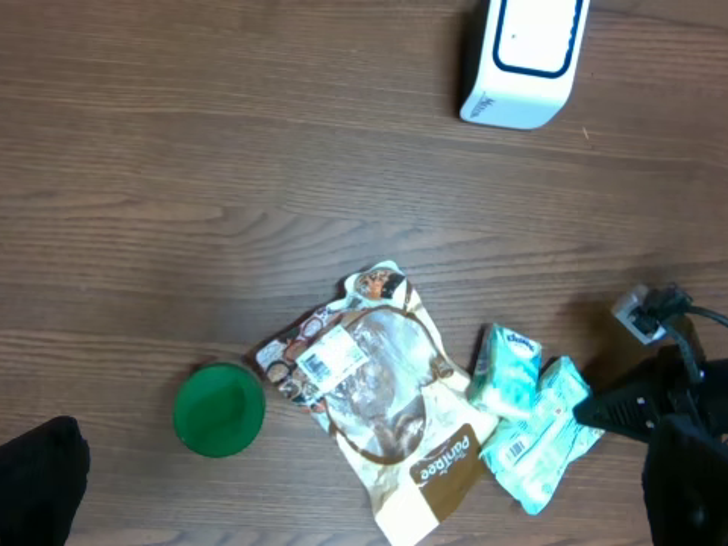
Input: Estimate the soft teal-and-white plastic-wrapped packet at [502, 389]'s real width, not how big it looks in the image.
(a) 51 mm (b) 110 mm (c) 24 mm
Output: a
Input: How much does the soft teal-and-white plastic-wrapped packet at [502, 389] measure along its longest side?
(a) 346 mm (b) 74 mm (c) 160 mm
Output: b
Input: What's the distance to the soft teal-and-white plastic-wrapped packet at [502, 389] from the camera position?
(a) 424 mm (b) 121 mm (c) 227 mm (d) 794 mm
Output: a
